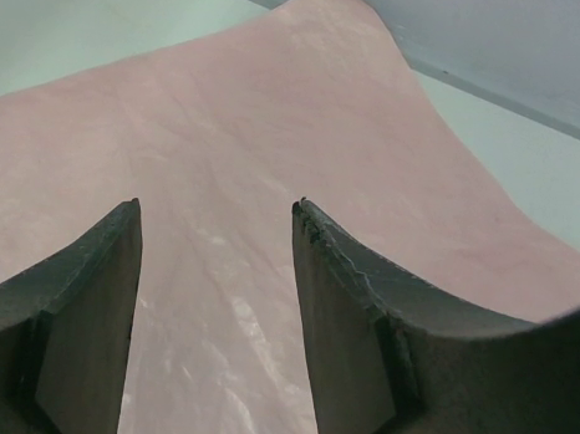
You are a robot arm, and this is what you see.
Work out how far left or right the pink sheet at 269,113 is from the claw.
4.4 cm right

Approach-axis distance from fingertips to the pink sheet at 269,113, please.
24.5 cm

